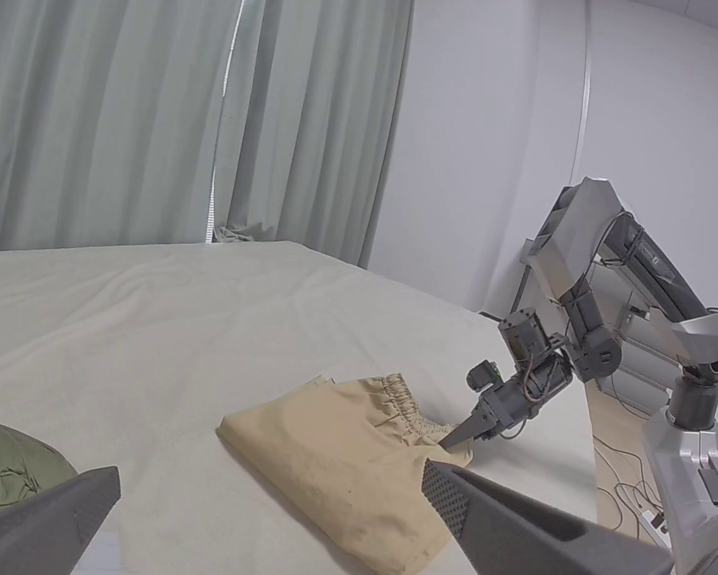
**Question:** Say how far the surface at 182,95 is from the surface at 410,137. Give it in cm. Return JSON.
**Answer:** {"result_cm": 158.0}

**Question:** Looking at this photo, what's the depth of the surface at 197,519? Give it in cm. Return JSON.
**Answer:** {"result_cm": 22.2}

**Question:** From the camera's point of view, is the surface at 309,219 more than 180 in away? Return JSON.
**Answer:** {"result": false}

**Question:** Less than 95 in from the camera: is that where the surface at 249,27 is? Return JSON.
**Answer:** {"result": true}

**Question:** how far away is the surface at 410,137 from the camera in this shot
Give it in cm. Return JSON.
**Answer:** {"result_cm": 219.3}

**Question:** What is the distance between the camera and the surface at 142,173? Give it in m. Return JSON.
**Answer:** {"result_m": 0.983}

